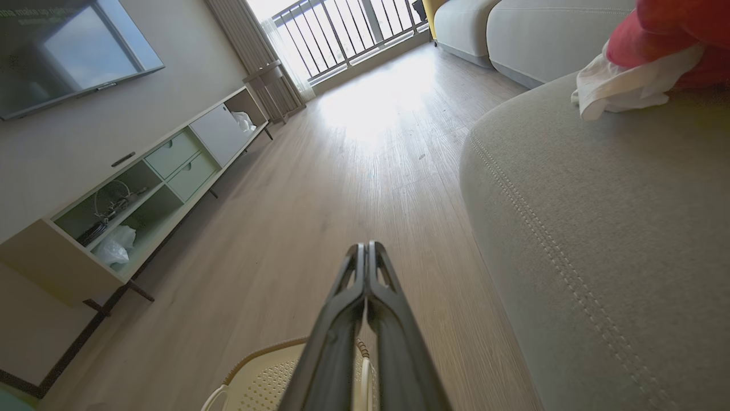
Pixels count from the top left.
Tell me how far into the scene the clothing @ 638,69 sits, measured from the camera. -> Depth: 8.6 inches.
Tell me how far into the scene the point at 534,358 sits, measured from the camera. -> Depth: 10.8 inches.
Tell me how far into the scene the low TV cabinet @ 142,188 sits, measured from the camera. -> Depth: 56.3 inches.
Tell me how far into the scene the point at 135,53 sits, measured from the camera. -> Depth: 72.9 inches.
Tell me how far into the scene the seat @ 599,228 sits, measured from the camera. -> Depth: 8.3 inches.
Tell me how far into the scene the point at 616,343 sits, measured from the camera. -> Depth: 6.5 inches.
